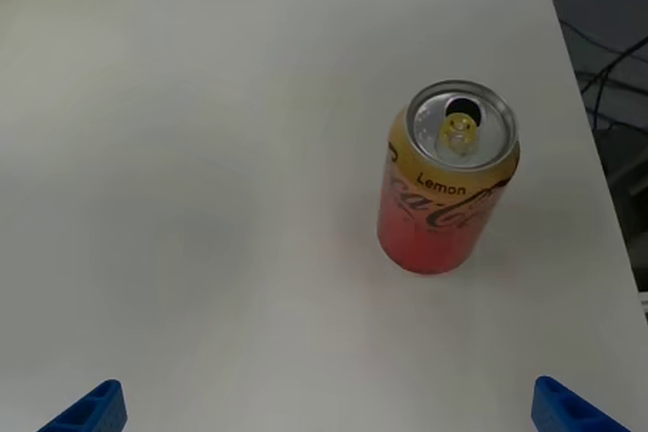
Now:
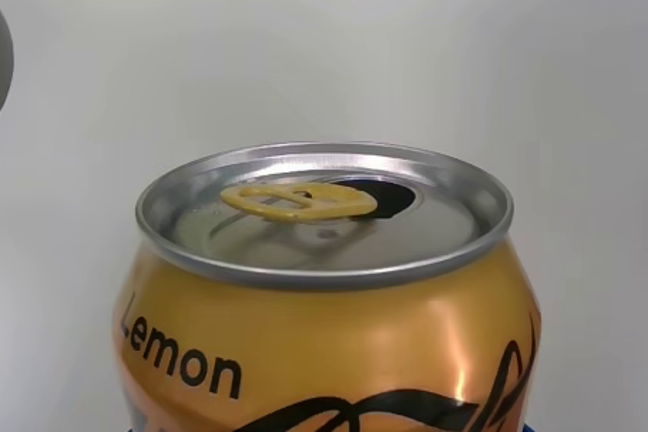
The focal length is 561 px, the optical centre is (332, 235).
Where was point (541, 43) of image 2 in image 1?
[407, 69]
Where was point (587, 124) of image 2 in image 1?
hidden
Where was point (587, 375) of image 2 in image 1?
[523, 330]
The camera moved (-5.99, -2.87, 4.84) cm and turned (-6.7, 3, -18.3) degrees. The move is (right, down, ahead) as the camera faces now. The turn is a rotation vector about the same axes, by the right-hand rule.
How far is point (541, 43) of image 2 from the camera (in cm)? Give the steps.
In image 1: (407, 69)
Lens distortion: small
Corrected for the turn = (407, 69) rotated by (6.7, -3, 18.3) degrees = (440, 26)
Parallax in x = 440 - 541 = -101 px
Pixels from centre = 440 - 332 = 108 px
Depth = (focal length * move right - pixels from centre * move ahead) / parallax = (561 * (-5.99) - 108 * 4.84) / (-101) = (-3360.39 - 522.72) / (-101) = -3883.11 / (-101) = 38.4 cm
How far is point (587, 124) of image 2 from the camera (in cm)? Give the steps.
In image 1: hidden, so can't triangulate
Estimated depth ~ 36.5 cm
